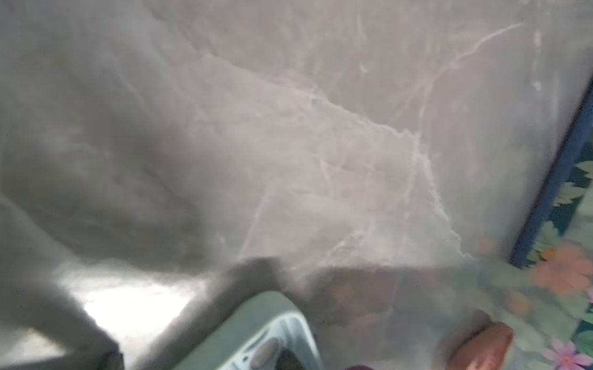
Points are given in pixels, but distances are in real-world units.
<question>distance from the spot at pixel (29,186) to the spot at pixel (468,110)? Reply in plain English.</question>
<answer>Between the spot at pixel (29,186) and the spot at pixel (468,110), the distance is 17.6 cm.</answer>
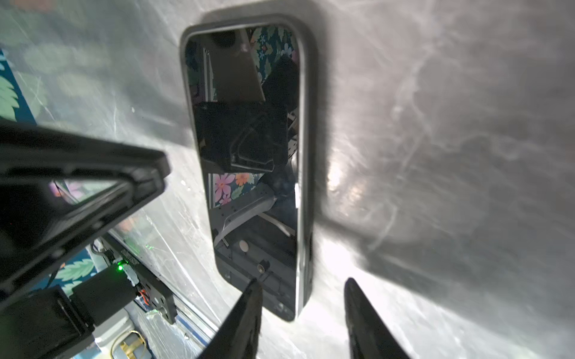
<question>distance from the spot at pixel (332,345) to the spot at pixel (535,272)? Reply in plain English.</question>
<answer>Between the spot at pixel (332,345) and the spot at pixel (535,272), the distance is 12.3 cm.</answer>
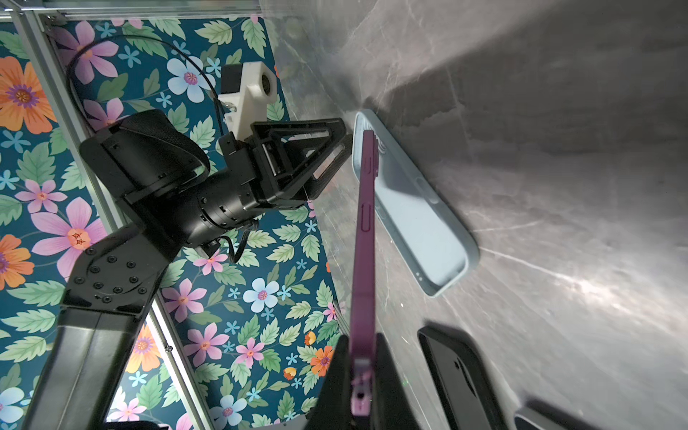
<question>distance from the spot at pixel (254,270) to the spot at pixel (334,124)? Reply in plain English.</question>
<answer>Between the spot at pixel (254,270) and the spot at pixel (334,124), the distance is 53.9 cm.</answer>
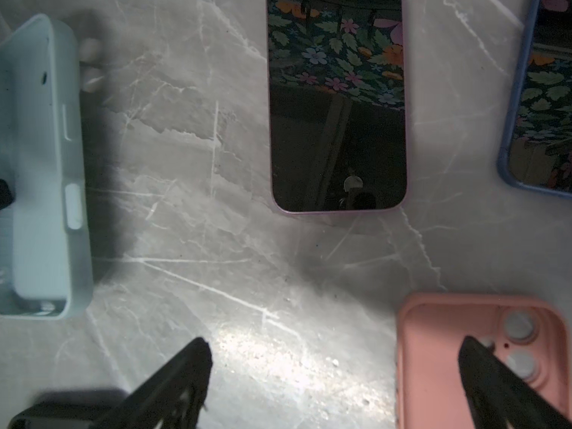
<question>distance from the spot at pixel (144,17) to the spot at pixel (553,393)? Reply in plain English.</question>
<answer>Between the spot at pixel (144,17) and the spot at pixel (553,393), the distance is 28.9 cm.</answer>
